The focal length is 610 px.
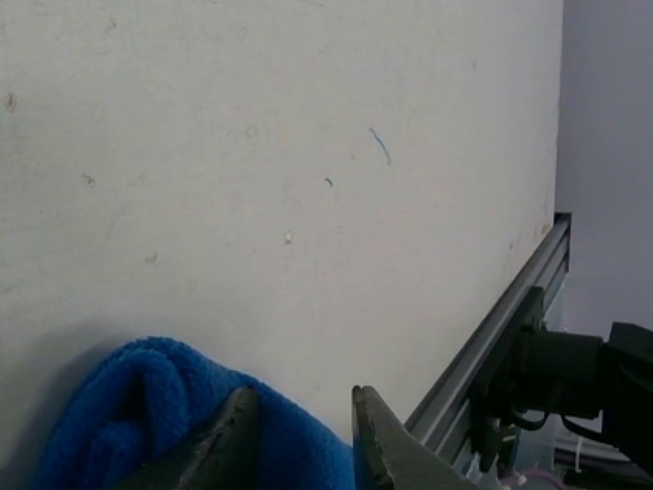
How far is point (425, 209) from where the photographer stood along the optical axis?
0.294 metres

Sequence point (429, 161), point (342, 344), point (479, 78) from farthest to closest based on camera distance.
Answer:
1. point (479, 78)
2. point (429, 161)
3. point (342, 344)

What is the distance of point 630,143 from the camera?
65.1 cm

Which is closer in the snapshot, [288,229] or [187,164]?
[187,164]

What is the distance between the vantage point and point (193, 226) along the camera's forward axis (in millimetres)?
151

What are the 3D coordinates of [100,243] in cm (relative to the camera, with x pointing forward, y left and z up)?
(12.6, 4.7, 0.0)

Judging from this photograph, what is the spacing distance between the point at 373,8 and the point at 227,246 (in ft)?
0.393

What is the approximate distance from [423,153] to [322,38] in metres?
0.101

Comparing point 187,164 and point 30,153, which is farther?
point 187,164

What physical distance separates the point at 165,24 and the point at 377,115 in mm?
114

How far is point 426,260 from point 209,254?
0.166m

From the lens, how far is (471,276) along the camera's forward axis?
0.375 meters

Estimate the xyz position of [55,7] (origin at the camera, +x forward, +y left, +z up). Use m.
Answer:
(0.115, 0.050, 0.043)

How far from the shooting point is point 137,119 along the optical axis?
0.134 metres

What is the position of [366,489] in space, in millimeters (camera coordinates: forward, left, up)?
(97, -7, -40)

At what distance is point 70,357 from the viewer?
0.120 m

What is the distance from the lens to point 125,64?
0.130m

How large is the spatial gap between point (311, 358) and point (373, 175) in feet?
0.257

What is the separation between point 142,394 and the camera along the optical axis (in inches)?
4.78

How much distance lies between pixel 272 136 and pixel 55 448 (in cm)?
10.3

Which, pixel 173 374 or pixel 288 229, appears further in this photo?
pixel 288 229

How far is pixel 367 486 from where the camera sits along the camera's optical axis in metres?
0.093

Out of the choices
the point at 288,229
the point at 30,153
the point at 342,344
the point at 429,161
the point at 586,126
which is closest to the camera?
the point at 30,153
